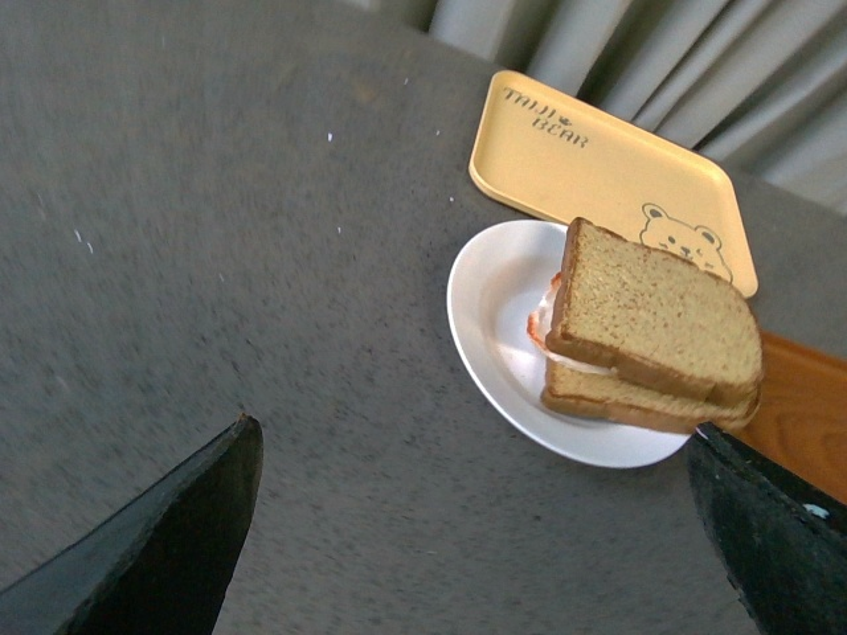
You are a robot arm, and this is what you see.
To center the gripper on the plate at (495,310), go left or right? -> Right
Depth to the plate at (495,310), please. I need it in centimetres. No need to be exact. -> 38 cm
